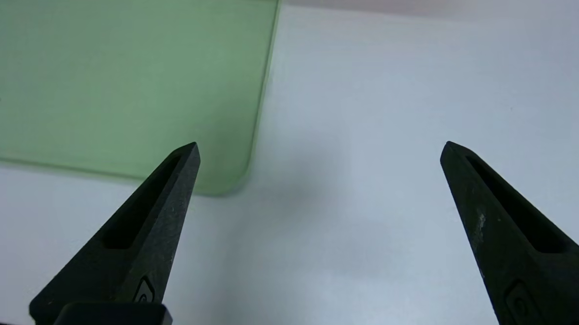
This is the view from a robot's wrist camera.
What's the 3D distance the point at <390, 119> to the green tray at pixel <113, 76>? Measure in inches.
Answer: 11.8 in
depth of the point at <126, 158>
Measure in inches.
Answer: 12.7 in
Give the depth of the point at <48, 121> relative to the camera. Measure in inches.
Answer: 13.3 in
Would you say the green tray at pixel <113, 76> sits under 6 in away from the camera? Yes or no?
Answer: No
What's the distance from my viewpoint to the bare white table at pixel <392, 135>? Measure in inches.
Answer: 12.5 in
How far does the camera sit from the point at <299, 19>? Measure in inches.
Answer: 14.1 in
